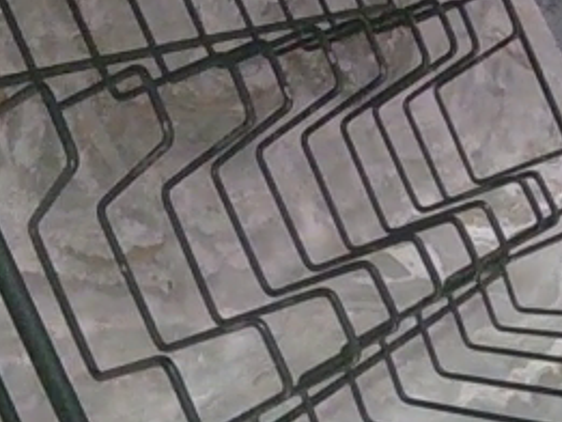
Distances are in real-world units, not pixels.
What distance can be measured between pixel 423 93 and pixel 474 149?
0.046 meters

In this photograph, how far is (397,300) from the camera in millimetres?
403

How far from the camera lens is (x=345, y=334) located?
37.6cm

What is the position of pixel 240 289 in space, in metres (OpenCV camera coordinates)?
(-0.016, 0.032, 0.350)

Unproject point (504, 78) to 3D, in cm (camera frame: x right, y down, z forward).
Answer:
(13.9, -8.2, 51.4)

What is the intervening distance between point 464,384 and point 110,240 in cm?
19.4

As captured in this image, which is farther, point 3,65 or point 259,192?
point 259,192

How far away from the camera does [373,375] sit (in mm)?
380

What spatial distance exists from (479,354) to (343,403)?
9.7cm

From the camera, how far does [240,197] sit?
1.194 feet

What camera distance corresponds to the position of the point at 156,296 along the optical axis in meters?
0.326

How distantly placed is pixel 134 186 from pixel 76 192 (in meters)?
0.024

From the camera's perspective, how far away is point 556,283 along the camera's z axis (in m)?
0.484

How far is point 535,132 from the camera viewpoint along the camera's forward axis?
0.517m

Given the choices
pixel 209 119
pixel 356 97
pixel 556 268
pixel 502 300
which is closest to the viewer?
pixel 209 119

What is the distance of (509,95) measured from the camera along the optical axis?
51.3cm

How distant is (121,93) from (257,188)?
7.3 cm

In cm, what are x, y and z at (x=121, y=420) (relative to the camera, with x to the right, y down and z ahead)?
(-5.6, 7.4, 30.3)

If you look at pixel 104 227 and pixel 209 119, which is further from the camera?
pixel 209 119

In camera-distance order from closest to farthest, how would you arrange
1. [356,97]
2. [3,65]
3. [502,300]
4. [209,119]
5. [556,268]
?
[3,65]
[209,119]
[356,97]
[502,300]
[556,268]

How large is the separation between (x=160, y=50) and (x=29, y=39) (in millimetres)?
49

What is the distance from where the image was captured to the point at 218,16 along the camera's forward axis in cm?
38.8
